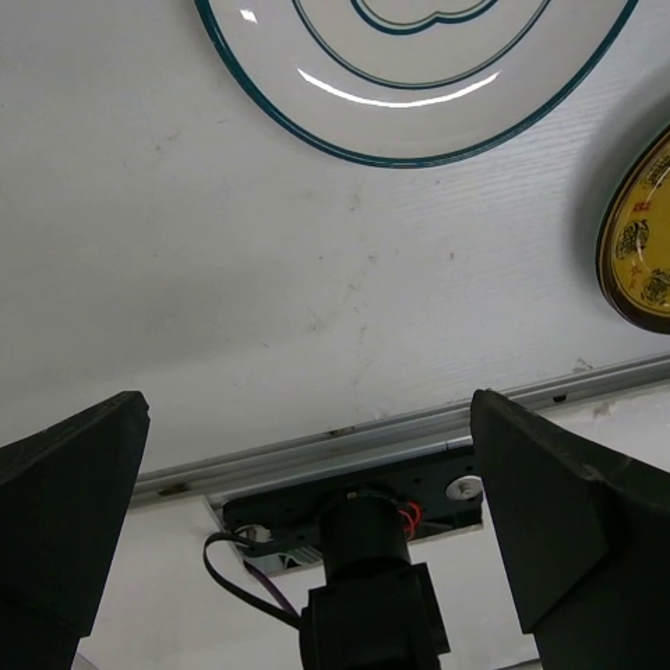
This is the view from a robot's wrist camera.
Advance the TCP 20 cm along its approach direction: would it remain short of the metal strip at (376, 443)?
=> No.
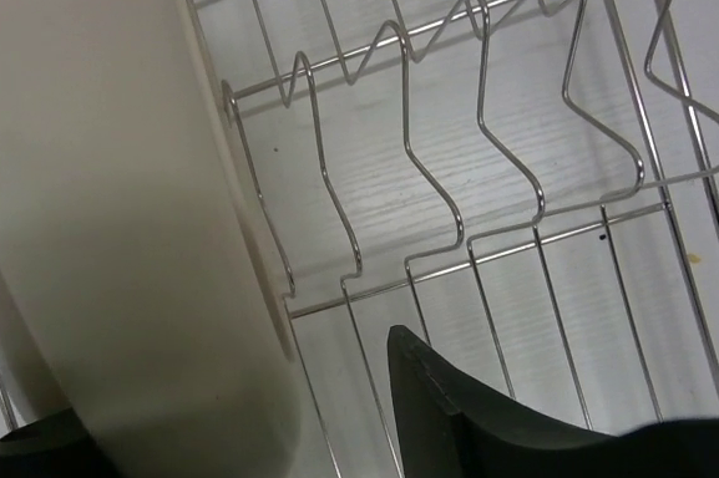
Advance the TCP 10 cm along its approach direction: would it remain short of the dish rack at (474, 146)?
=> Yes.
